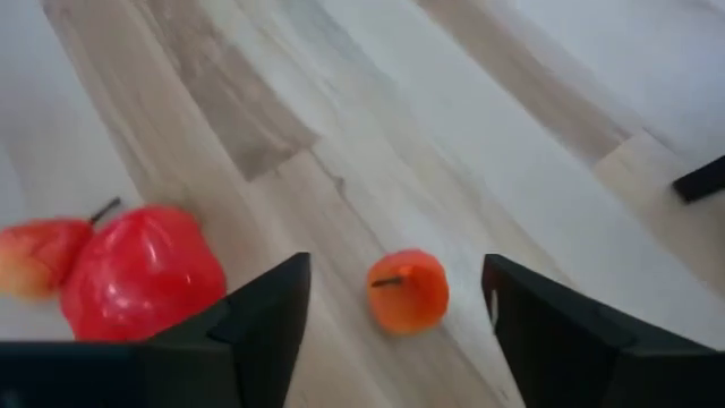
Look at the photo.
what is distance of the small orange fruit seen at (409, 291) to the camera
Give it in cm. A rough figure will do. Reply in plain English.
Seen from the camera, the small orange fruit seen at (409, 291) lies at a depth of 13 centimetres.
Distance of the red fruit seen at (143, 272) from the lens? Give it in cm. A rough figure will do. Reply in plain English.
The distance from the camera to the red fruit seen at (143, 272) is 13 centimetres.
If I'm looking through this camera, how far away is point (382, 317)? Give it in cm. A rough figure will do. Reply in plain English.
The range from the camera to point (382, 317) is 14 centimetres.
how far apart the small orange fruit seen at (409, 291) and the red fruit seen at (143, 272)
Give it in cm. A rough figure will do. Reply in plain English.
The small orange fruit seen at (409, 291) and the red fruit seen at (143, 272) are 10 centimetres apart.
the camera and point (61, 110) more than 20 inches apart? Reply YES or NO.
NO.
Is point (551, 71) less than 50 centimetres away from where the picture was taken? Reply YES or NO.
YES.
